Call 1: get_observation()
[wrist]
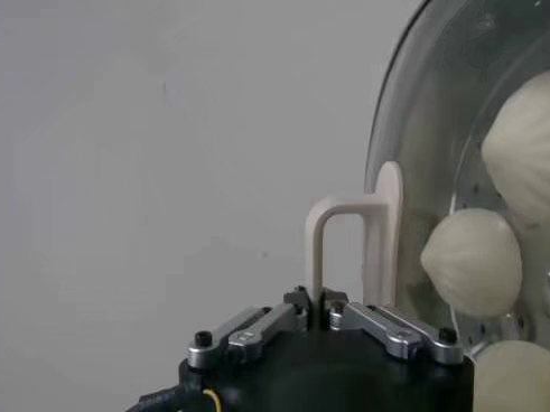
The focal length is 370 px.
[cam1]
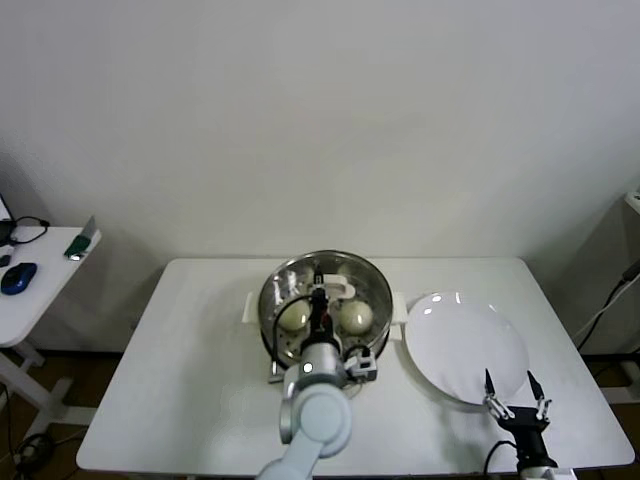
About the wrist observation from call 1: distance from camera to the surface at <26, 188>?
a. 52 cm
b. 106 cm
a
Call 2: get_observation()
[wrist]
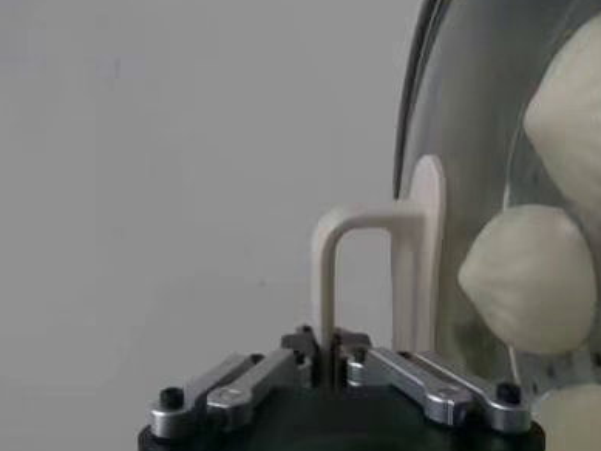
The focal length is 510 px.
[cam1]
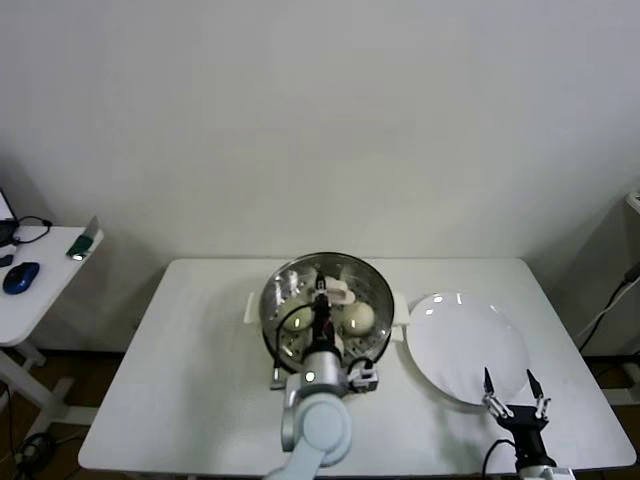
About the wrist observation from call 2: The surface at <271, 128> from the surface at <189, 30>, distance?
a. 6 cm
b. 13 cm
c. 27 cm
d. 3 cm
b
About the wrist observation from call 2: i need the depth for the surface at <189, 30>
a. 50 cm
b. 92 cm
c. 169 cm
a
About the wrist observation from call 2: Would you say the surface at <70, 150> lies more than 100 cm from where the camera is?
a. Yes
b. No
b
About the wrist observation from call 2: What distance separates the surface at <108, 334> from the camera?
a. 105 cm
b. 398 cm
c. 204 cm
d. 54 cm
d
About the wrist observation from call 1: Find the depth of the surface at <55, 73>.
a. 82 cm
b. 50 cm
b
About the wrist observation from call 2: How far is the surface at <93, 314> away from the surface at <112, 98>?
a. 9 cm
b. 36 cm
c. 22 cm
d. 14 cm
c
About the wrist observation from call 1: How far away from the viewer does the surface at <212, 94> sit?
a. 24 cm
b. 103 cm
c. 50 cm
c
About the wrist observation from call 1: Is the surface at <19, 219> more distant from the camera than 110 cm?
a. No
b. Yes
a
